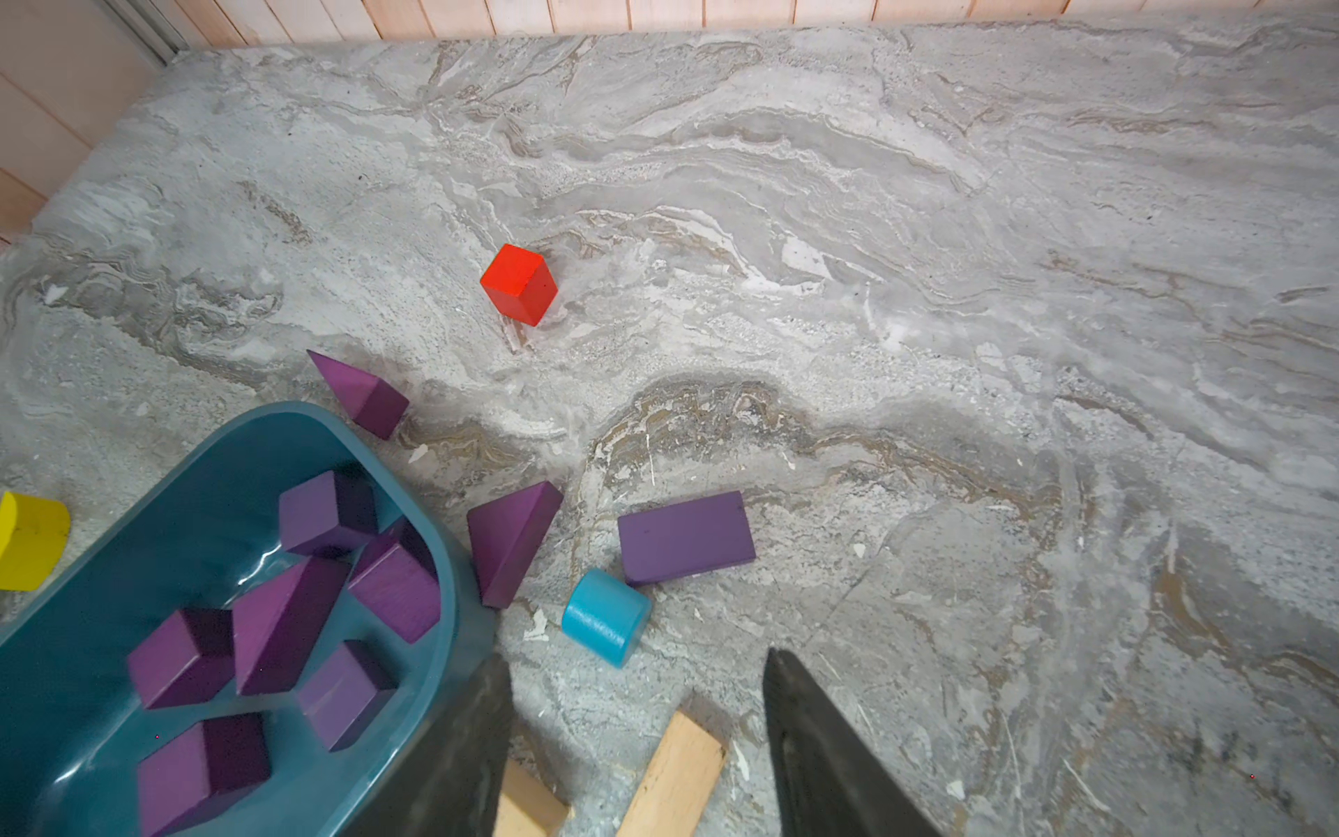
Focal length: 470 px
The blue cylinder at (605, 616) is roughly 3.3 centimetres across.
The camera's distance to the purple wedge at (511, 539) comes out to 21.7 centimetres.
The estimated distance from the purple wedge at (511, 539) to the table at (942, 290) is 26.2 centimetres.
